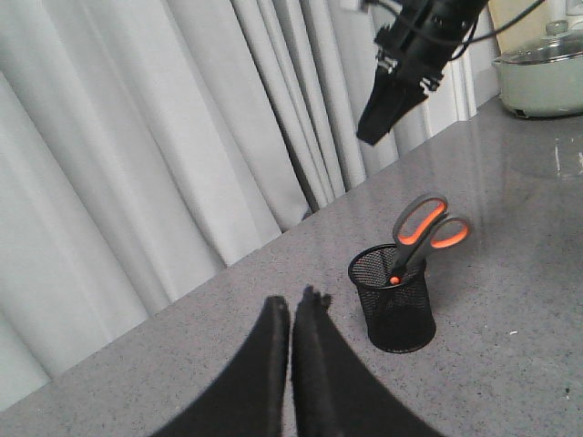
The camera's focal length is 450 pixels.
[request] What is the depth value of point (x=567, y=391)? Report lengths in centimetres.
[reply] 42.4 centimetres
[request] So how far is point (x=103, y=55) from point (x=516, y=137)? Report lengths in centimetres.
[reply] 82.8 centimetres
[request] Give the depth of point (x=314, y=127) relative to the camera. Report lengths in centimetres.
[reply] 91.6 centimetres
[request] what depth is point (x=422, y=267) at
Report lengths in centimetres.
[reply] 49.9 centimetres
[request] Between point (x=314, y=127) and point (x=567, y=391), what's the distance? Report lengths in centimetres.
[reply] 62.8 centimetres
